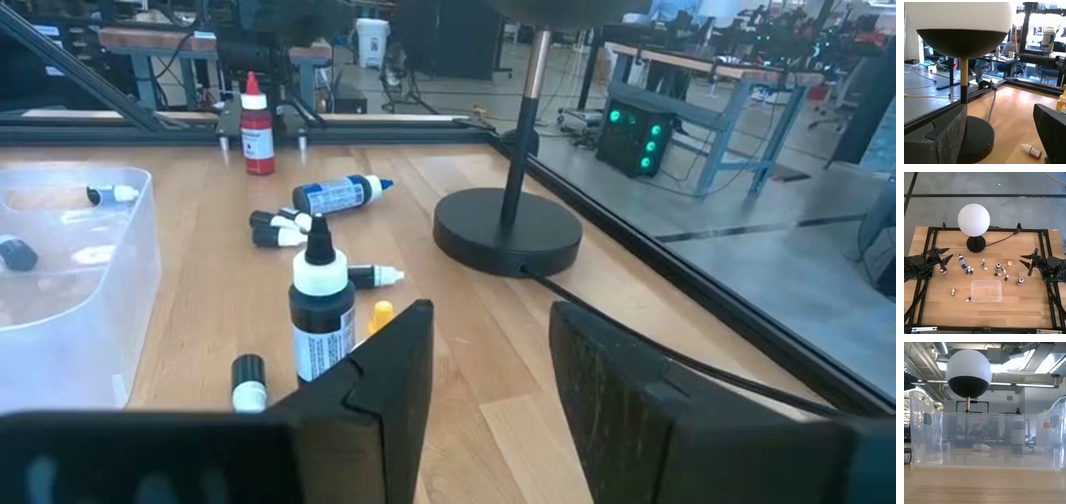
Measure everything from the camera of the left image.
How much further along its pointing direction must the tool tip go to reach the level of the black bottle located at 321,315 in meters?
0.109 m
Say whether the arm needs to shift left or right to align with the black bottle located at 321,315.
left
